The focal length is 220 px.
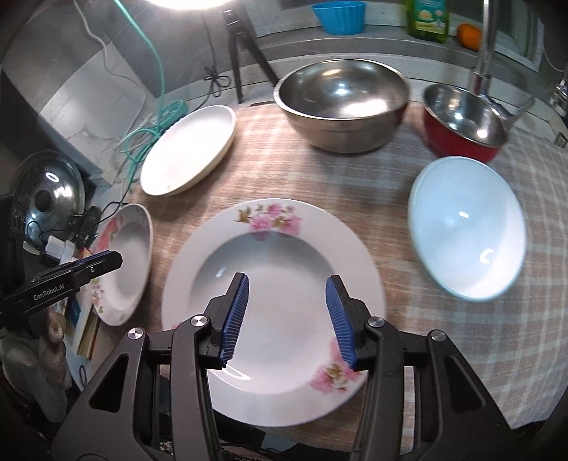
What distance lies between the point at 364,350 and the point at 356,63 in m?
0.292

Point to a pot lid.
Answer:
(50, 191)

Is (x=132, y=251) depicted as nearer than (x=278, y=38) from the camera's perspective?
Yes

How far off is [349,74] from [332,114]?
0.215 feet

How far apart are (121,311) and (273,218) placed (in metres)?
0.250

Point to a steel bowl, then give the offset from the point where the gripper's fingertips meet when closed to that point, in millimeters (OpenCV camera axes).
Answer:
[341,103], offset (68, -186, 104)

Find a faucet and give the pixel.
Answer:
(485, 46)

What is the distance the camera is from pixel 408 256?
169 millimetres

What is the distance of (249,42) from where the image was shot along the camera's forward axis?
0.895 feet

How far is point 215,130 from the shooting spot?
0.317m

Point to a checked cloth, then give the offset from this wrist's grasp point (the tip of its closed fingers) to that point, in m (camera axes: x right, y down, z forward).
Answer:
[355,183], offset (0.070, -0.078, 0.083)

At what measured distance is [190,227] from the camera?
0.832 feet

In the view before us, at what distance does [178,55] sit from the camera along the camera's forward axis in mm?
382

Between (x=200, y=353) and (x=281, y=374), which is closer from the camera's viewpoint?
(x=200, y=353)

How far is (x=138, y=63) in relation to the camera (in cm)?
39.5

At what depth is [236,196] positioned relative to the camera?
24.7 centimetres

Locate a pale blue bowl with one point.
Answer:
(465, 227)

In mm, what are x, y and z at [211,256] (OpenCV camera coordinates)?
(-72, 31, 204)

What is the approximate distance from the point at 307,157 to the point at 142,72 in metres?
0.615

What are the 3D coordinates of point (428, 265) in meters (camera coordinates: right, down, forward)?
(0.089, 0.025, 0.112)

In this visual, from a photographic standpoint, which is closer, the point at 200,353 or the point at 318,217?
the point at 200,353

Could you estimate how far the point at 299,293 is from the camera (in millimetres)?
177
